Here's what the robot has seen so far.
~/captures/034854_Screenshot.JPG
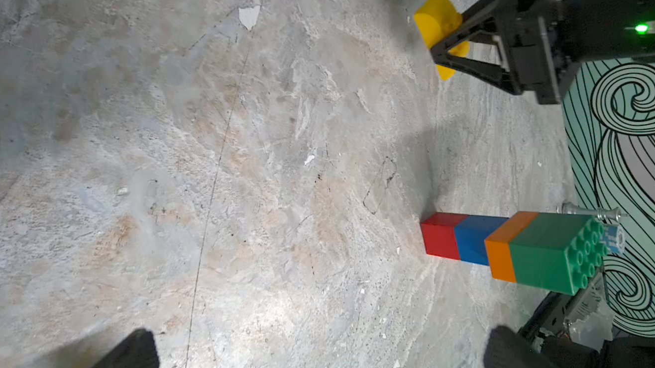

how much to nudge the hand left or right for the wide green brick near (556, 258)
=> It's 6.6 in to the right.
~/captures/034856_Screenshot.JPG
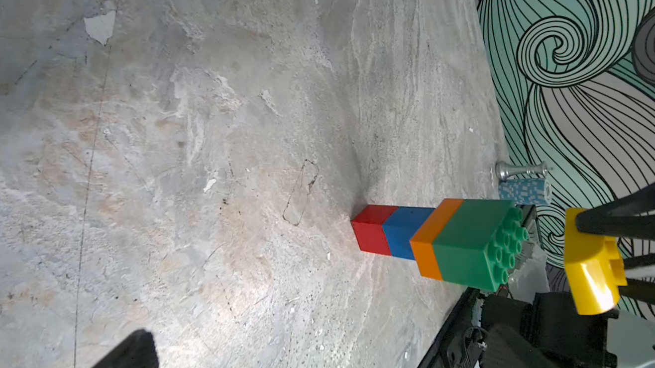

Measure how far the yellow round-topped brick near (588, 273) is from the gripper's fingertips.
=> 7.0 in.
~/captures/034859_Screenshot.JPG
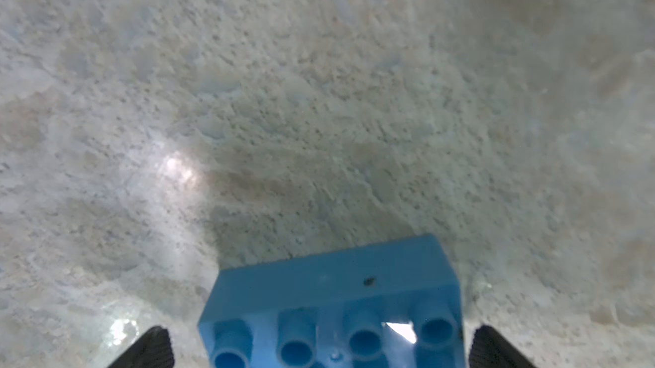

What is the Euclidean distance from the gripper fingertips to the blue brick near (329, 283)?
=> About 0.8 in straight-line.
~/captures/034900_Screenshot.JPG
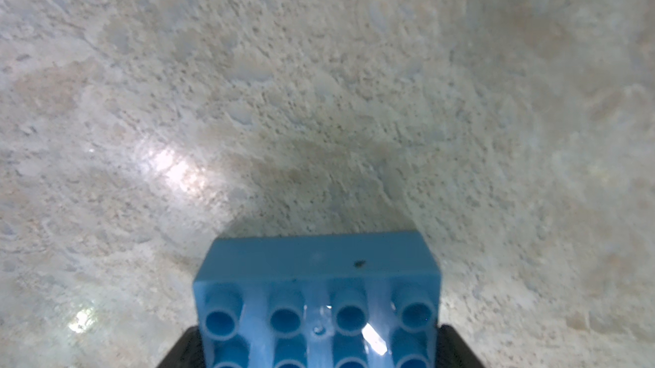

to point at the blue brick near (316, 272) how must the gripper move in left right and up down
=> The offset is 0.0 in to the left and 0.9 in up.
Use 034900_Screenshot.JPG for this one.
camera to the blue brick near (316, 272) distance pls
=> It's roughly 3.4 in from the lens.
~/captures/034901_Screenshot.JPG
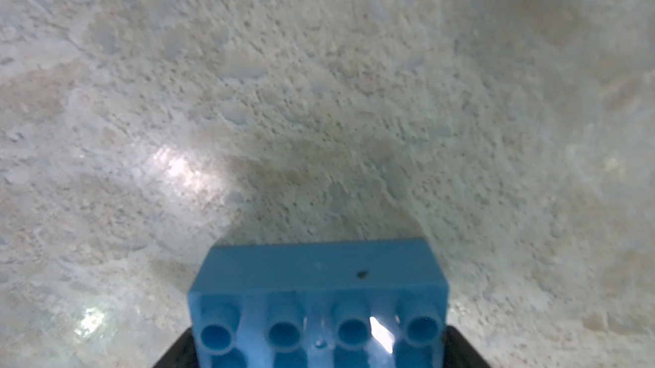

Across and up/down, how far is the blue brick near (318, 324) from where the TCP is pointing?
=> Move 0.0 in to the left and 0.6 in up to align with the blue brick near (318, 324).
